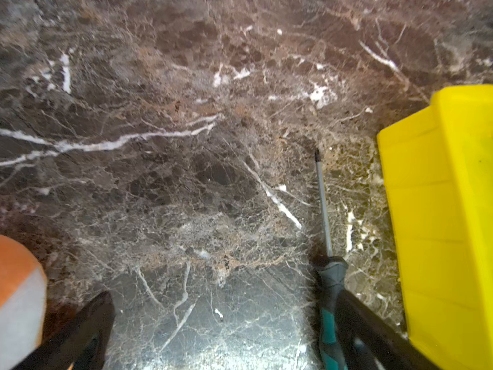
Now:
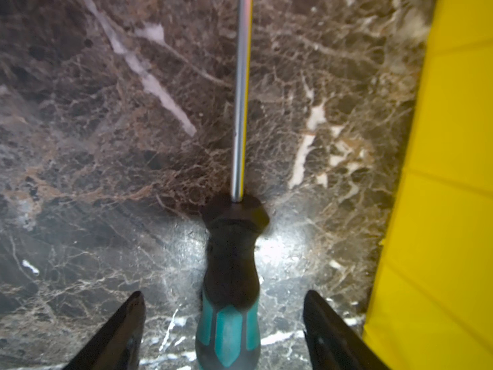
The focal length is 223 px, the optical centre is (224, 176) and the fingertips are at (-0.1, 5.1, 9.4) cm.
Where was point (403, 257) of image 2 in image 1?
[414, 281]
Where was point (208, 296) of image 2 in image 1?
[328, 309]
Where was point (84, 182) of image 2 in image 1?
[251, 256]
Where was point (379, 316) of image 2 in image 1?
[417, 330]
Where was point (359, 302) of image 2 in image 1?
[400, 322]
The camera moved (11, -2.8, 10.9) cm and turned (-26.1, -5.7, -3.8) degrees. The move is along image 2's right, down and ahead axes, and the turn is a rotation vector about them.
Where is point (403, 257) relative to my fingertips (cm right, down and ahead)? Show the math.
Match in image 1: (414, 281)
Lens distortion: small, but non-square pixels can throw off triangulation
Depth by eye: about 10.4 cm
Right of the camera: about 8.4 cm
Down from the camera: about 3.5 cm
From the fingertips = (right, down, depth) - fingertips = (8.4, 3.5, 10.4) - (-0.1, 5.1, 9.4) = (8.5, -1.6, 1.0) cm
Between the fingers? no
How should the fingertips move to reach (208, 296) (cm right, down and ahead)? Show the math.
Match in image 1: (328, 309)
Lens distortion: small
Corrected for the turn = (328, 309) rotated by (26.1, 5.7, 3.8) degrees = (333, 204)
Disparity in x = 333 - 208 = 125 px
Pixels from centre = 333 - 224 = 109 px
Depth = (focal length * move right - pixels from centre * move ahead) / disparity = (223 * 11 - 109 * 10.9) / 125 = (2453 - 1188.1) / 125 = 1264.9 / 125 = 10.1 cm
Right of the camera: about -0.7 cm
Down from the camera: about 5.1 cm
From the fingertips = (right, down, depth) - fingertips = (-0.7, 5.1, 10.1) - (-0.1, 5.1, 9.4) = (-0.6, 0.0, 0.7) cm
Between the fingers? maybe
